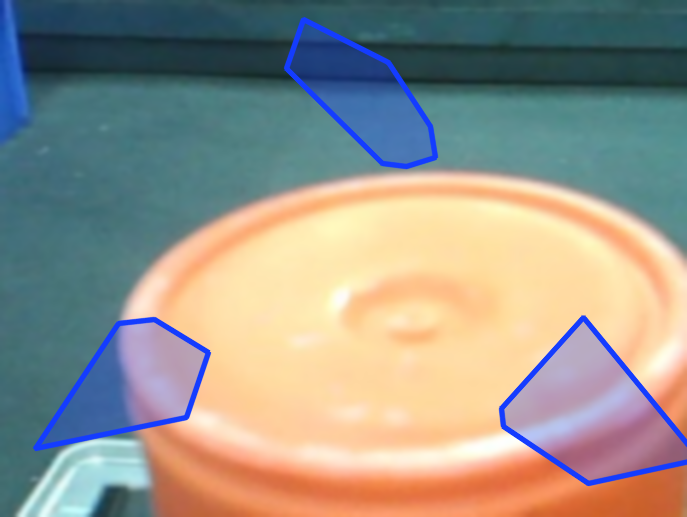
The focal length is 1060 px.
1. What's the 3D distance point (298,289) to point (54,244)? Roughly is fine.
77 cm
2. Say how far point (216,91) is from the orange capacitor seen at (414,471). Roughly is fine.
111 cm
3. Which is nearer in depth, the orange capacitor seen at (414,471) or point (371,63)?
the orange capacitor seen at (414,471)
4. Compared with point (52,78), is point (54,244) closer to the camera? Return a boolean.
true
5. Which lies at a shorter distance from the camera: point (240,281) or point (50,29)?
point (240,281)
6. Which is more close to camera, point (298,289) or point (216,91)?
point (298,289)
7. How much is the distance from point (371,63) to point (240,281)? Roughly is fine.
110 cm
